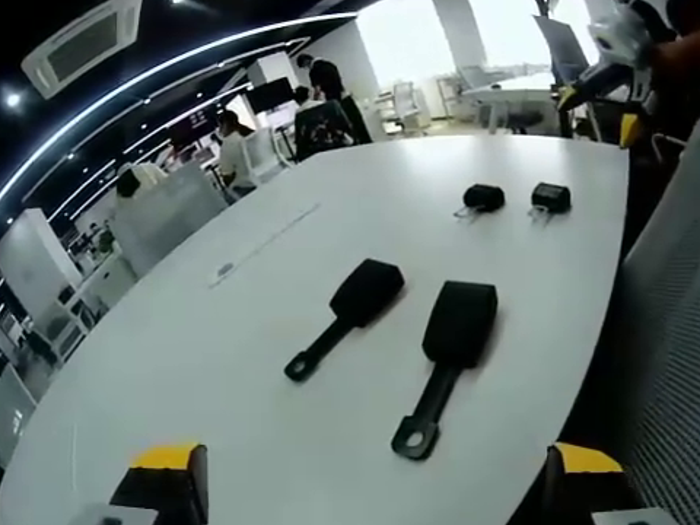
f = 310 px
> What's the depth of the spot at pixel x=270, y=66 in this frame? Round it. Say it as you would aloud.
four hundred eighty-two centimetres
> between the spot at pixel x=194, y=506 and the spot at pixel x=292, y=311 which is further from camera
the spot at pixel x=292, y=311
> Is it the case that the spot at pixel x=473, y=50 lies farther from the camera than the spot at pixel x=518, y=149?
yes
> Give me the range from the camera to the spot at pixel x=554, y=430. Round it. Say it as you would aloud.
fifteen centimetres
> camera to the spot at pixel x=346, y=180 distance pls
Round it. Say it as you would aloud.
seventy-two centimetres
